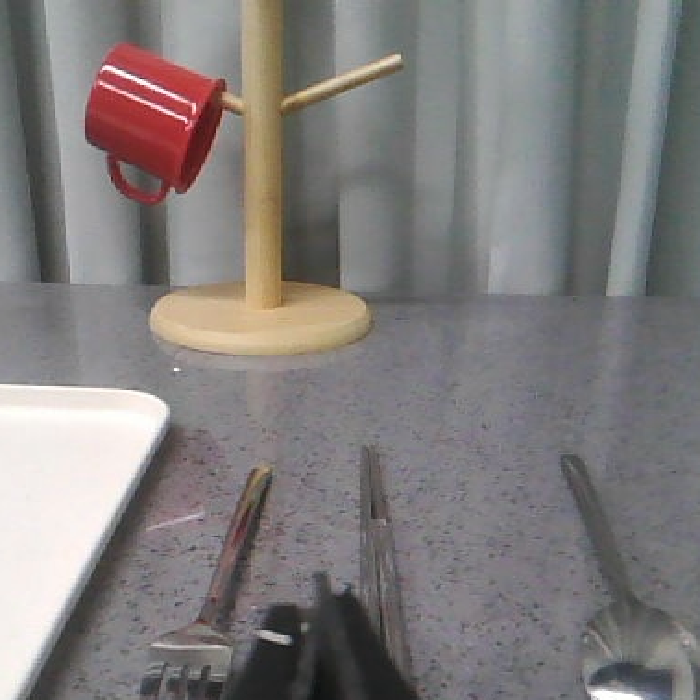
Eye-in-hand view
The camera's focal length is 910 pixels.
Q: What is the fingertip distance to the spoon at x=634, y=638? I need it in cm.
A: 19.1 cm
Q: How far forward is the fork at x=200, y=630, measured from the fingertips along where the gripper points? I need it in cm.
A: 14.1 cm
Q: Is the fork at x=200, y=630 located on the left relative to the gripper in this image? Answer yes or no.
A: yes
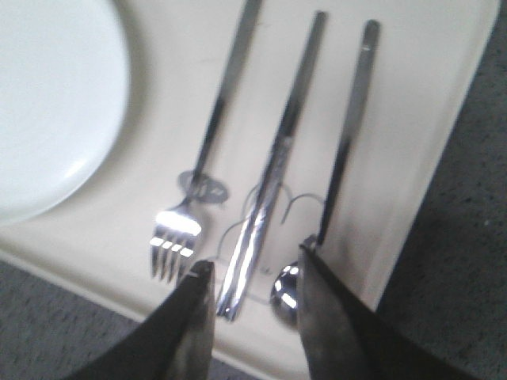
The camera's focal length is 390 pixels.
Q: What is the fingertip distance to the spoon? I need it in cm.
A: 12.6 cm
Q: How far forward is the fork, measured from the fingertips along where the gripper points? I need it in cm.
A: 10.5 cm
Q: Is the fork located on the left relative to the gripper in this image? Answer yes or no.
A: yes
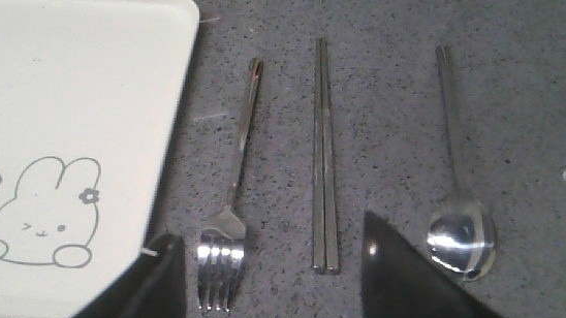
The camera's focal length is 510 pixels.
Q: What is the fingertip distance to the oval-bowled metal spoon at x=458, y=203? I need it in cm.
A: 21.0 cm
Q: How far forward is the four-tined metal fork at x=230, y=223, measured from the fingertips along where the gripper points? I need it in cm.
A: 14.9 cm
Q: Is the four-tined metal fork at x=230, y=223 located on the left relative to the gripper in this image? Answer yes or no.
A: yes
